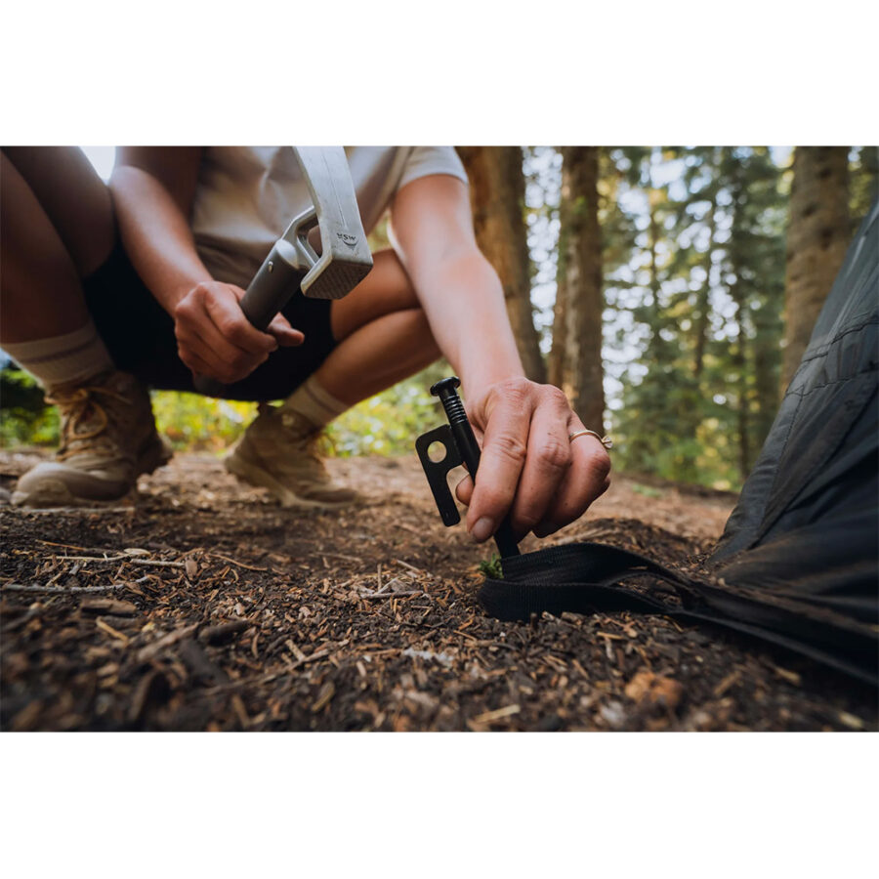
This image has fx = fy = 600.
What distance is the silver hammer from the camera at?
[a] 9 inches [b] 20 inches [c] 14 inches
Answer: [b] 20 inches
Tell me the distance between the silver hammer at x=301, y=254 and the hiking boot at x=96, y=445.
[a] 16 inches [b] 36 inches [c] 24 inches [d] 55 inches
Answer: [a] 16 inches
